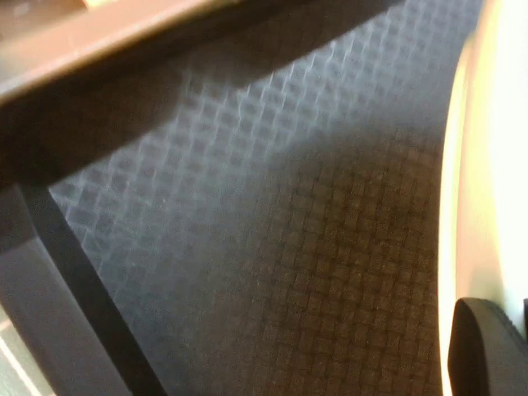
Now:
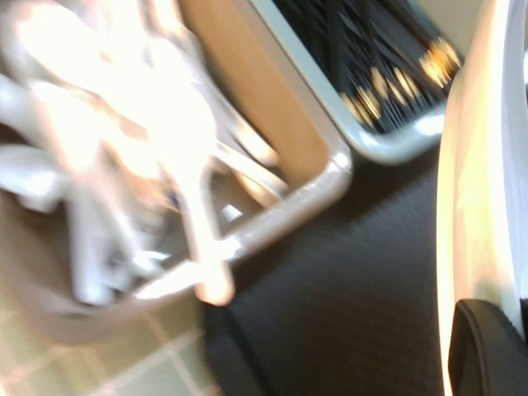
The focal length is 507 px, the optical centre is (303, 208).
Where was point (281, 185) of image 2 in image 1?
out of view
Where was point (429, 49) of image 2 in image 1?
out of view
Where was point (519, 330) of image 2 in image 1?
on the gripper
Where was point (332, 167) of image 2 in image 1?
out of view
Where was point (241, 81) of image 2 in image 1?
out of view
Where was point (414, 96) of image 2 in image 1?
out of view
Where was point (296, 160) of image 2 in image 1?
out of view
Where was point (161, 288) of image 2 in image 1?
out of view
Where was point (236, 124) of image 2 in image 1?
out of view
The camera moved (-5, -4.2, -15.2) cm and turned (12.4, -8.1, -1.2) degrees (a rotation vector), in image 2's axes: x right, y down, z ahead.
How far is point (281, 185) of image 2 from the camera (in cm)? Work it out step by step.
Same point in image 1: out of view, so can't triangulate
Depth ≈ 38.7 cm
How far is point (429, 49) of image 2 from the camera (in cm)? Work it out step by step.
Same point in image 1: out of view, so can't triangulate
Depth ≈ 50.7 cm
